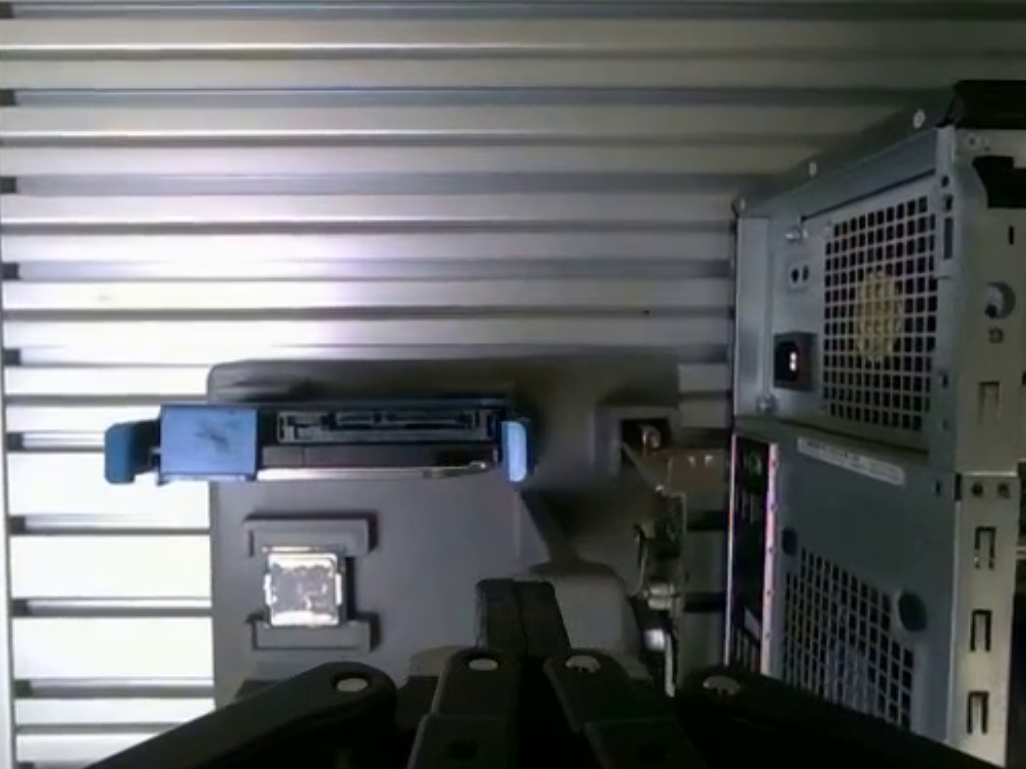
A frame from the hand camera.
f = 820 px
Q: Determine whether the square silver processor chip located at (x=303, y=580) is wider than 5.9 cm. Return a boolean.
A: False
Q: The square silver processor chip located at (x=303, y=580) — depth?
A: About 0.364 m
